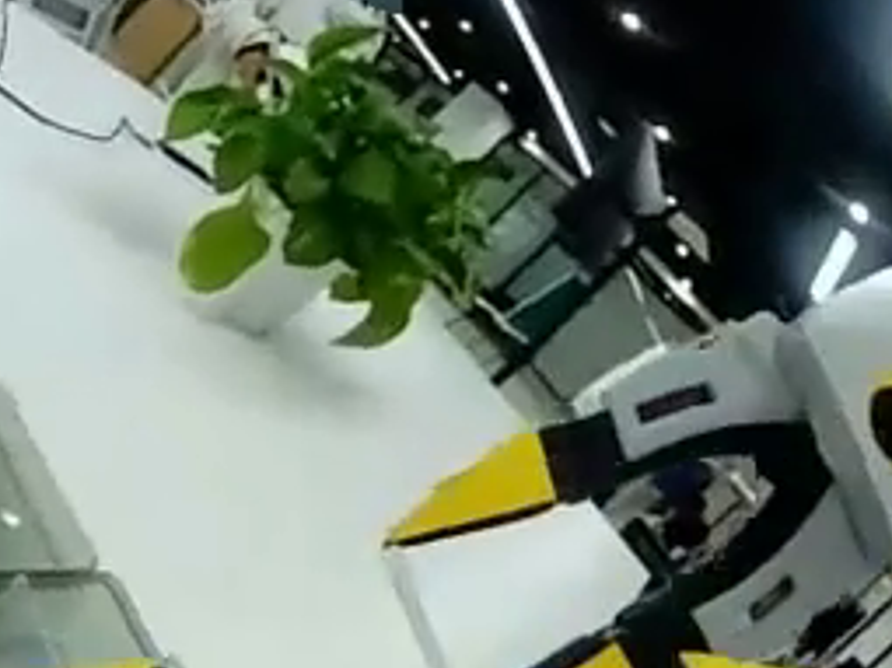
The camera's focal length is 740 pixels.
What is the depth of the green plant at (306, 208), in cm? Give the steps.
Real span ≈ 27.7 cm
Edge pixels: (179, 266), (441, 148)
Span in the image = √((441 − 179)² + (266 − 148)²) = 287 px
Depth = focal length × real span ÷ span in the image = 740 × 27.7 ÷ 287 = 71.4 cm
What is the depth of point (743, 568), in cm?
19.0
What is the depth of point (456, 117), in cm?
557.7
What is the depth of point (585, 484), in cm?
19.4
